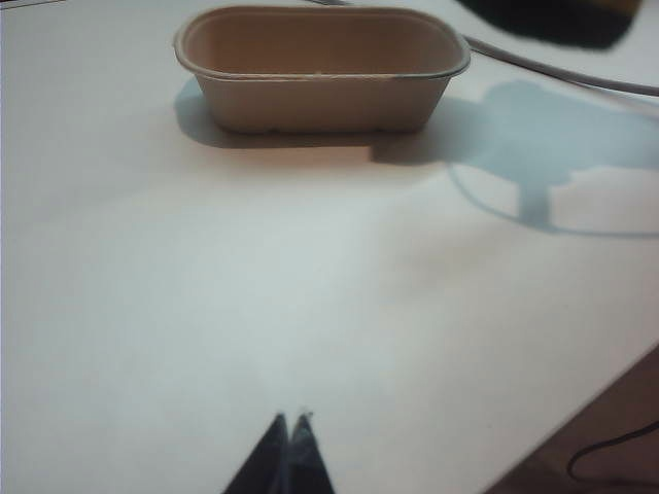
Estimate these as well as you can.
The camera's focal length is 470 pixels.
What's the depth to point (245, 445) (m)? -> 0.173 m
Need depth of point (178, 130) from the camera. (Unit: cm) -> 30.9 cm
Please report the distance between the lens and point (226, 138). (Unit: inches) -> 12.0 in
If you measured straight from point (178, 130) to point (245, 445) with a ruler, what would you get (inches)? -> 8.5 in
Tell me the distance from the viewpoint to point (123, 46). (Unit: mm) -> 383 mm
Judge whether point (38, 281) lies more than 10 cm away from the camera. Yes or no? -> Yes
